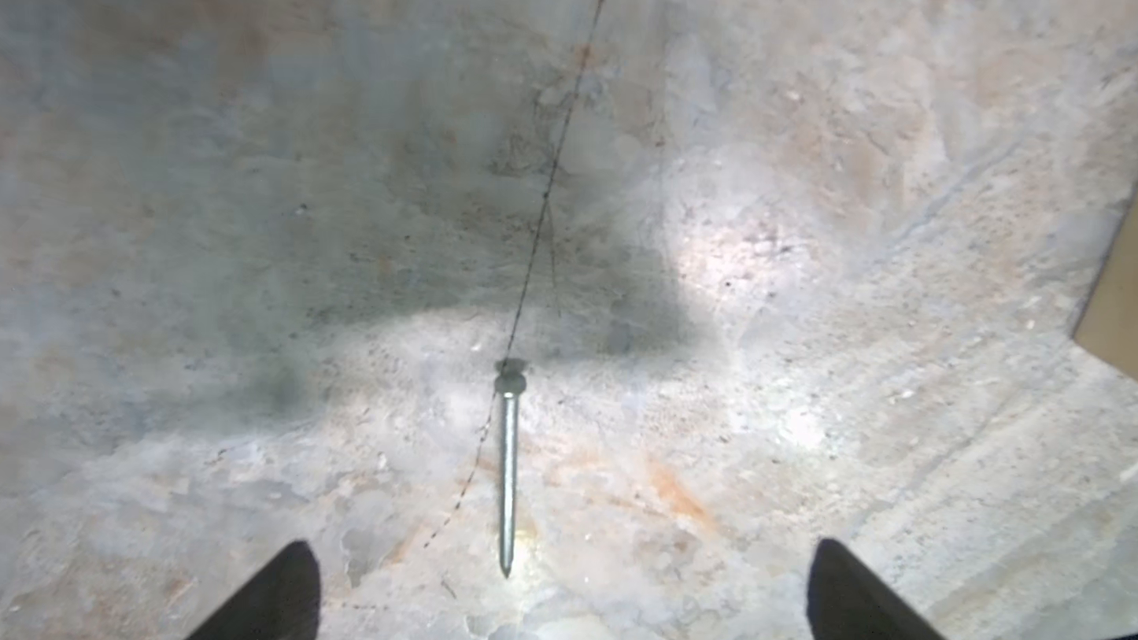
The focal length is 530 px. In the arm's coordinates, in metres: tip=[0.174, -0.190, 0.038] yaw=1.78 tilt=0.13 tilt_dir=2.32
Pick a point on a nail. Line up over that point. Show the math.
Nail: at (509, 473)
Where the gripper would land: (544, 433)
Offset right in the image ≈ -0.008 m
Offset up in the image ≈ -0.010 m
Image right, in the arm's axes = (cos(yaw), sin(yaw)) = (cos(1.78), sin(1.78)) = (-0.208, 0.978)
Image up, in the arm's axes = (-sin(yaw), cos(yaw)) = (-0.978, -0.208)
Move = offset right × image right + offset up × image up = -0.008 × (-0.208, 0.978) + (-0.010) × (-0.978, -0.208) = (0.011, -0.006) m
Goal = tip + move = (0.174, -0.190) + (0.011, -0.006) = (0.185, -0.196) m
Distance to move = √(0.011² + (-0.006)²) = 0.013 m
Lined up before moving (within 0.02 m)? 0.013 < 0.02, so yes
